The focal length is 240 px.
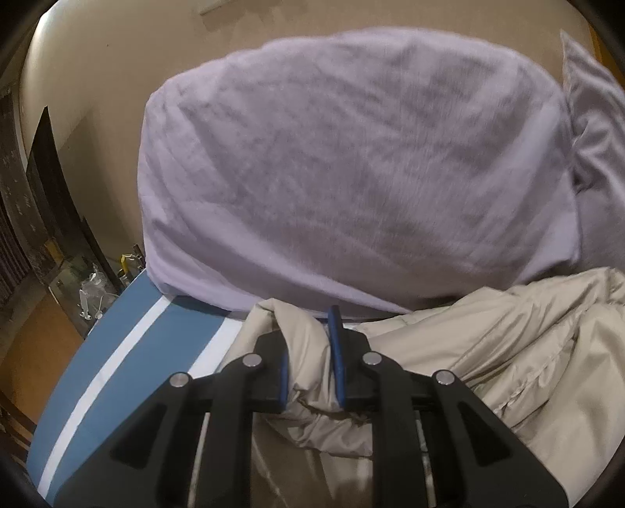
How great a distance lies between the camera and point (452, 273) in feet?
0.63

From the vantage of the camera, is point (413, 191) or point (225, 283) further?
point (225, 283)

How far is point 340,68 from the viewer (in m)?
0.15

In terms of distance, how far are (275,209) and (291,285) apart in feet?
0.25

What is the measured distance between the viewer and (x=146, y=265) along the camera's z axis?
33.0 centimetres

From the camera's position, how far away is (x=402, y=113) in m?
0.16

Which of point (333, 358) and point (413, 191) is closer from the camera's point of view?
point (333, 358)

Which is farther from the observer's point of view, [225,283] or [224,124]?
[225,283]

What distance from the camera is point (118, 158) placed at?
491 millimetres

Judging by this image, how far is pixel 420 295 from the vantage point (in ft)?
0.71

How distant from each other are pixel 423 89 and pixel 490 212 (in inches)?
4.65

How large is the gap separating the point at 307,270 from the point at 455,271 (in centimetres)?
14.0

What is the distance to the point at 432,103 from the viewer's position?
0.15 metres

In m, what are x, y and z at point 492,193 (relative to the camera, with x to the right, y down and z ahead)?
(0.155, -0.054, 0.158)

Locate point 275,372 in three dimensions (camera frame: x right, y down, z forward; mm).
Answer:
(-12, 40, 75)

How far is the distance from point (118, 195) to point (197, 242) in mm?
639

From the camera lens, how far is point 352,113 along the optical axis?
0.17 meters

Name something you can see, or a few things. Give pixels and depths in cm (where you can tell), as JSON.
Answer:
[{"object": "dark cabinet", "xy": [51, 188]}, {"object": "large lilac pillow", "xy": [352, 168], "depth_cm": 18.0}, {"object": "beige padded jacket", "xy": [508, 344]}, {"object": "floor", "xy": [40, 342]}]
